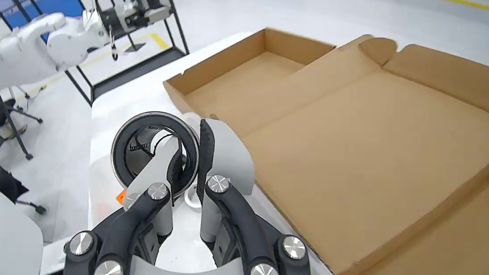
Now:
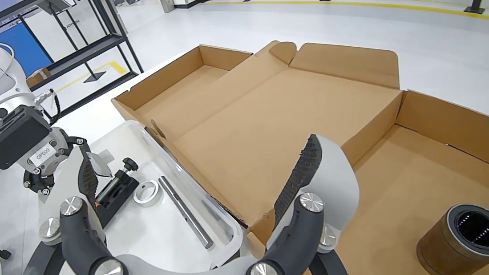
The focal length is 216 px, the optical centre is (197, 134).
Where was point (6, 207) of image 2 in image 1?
[44, 165]
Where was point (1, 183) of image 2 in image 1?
[41, 141]
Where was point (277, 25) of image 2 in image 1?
[338, 9]
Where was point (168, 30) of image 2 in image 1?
[215, 4]
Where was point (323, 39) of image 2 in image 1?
[390, 32]
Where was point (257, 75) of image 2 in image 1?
[340, 76]
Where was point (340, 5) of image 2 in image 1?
out of view
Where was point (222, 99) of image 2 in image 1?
[295, 100]
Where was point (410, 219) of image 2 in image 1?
out of view
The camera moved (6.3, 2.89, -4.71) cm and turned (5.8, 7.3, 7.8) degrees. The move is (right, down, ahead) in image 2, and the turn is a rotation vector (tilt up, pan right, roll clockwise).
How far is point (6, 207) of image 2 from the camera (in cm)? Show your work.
In image 1: (44, 165)
Lens distortion: too large to triangulate
Estimated depth ≈ 155.6 cm
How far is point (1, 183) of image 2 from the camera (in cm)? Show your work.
In image 1: (41, 141)
Lens distortion: small
Corrected for the turn = (41, 141) rotated by (-5.8, -7.3, -7.8) degrees = (-4, 191)
Disparity in y = 191 − 183 = 8 px, too small to triangulate
Estimated depth ≈ 182.5 cm
